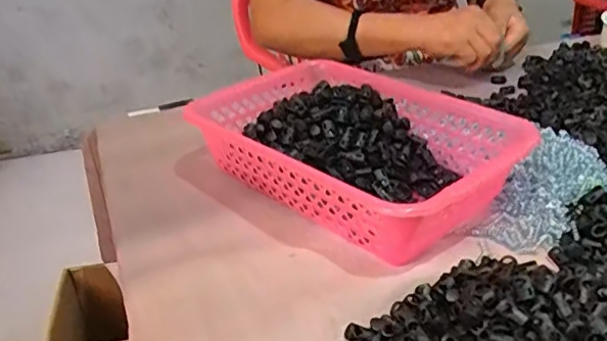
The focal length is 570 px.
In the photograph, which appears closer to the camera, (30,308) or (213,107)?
(213,107)

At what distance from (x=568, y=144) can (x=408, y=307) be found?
0.29m

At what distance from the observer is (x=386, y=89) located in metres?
0.65

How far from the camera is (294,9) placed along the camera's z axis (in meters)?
0.81

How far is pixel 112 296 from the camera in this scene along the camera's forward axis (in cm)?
94.3

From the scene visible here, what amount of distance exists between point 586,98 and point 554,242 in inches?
13.57

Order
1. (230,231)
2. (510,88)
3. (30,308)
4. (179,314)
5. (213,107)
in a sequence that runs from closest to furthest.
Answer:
(179,314)
(230,231)
(213,107)
(510,88)
(30,308)

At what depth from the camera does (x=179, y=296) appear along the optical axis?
45.7 centimetres

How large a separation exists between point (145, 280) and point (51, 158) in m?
1.10

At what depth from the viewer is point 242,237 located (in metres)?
0.52

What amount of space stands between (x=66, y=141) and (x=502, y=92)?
3.597 feet

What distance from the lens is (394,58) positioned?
92.1cm

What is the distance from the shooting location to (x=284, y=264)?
468 millimetres

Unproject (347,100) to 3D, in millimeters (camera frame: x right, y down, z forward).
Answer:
(48, -75, 613)

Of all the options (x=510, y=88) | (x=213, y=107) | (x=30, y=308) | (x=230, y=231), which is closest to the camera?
(x=230, y=231)

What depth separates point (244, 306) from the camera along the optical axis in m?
0.44

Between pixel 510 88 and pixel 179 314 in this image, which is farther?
pixel 510 88

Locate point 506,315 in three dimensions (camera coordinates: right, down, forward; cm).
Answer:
(13.6, 9.8, 38.3)

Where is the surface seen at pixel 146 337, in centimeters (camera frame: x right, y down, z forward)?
(-11.9, 12.7, 43.3)

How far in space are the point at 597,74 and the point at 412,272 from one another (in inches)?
21.47

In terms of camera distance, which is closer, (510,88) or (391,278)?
(391,278)

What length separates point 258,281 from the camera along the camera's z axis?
458 millimetres

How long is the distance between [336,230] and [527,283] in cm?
16.6
